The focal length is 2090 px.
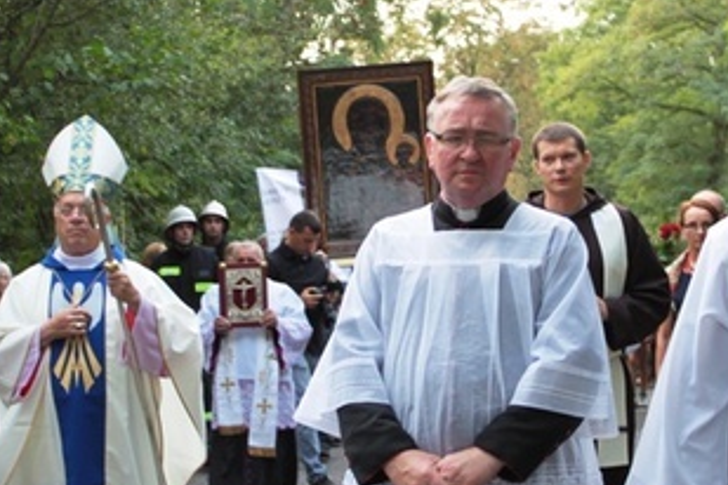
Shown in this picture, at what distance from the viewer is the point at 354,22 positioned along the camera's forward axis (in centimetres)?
4083

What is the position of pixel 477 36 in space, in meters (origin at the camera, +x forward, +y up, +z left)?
(56.83, 5.62, -3.08)

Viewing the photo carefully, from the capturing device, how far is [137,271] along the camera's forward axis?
948 centimetres

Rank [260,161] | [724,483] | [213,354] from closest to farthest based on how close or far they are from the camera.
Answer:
[724,483] → [213,354] → [260,161]

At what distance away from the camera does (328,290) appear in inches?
701

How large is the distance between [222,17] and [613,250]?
2061 cm

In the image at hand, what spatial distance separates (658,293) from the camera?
827cm

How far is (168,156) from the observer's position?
25.1m

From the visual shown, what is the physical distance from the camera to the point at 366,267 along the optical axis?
5.82 meters

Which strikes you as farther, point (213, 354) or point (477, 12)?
point (477, 12)

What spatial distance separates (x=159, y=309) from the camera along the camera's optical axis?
9409 mm

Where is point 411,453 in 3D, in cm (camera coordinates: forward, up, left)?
(547, -55, -12)

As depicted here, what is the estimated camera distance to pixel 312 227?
56.2 ft

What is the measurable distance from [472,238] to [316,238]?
11.7 meters

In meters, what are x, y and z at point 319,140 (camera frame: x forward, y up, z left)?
(18.70, 0.92, 0.40)

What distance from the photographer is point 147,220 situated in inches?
1057

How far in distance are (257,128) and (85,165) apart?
23.7 metres

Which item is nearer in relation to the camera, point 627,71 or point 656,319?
point 656,319

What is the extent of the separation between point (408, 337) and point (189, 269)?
12416mm

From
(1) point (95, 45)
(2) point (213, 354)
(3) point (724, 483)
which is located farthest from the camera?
(1) point (95, 45)

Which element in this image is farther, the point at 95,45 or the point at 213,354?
the point at 95,45

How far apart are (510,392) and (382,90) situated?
12972mm

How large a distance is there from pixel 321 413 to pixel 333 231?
13090mm
